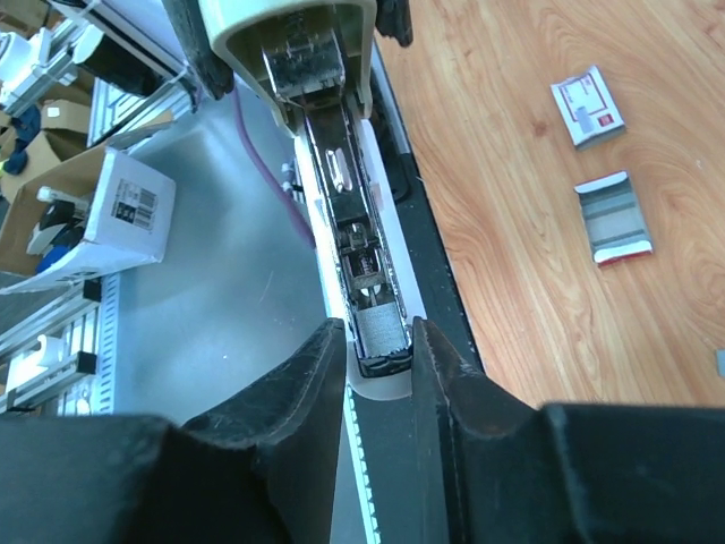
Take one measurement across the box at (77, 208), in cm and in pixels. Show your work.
Actual span ≈ 16.8 cm
Edge pixels: (65, 161), (94, 276)
Span in pixels = √((94 − 65)² + (276 − 161)²) = 119 px
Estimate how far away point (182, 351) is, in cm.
57.5
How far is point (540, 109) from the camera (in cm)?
42.9
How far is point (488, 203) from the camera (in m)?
0.426
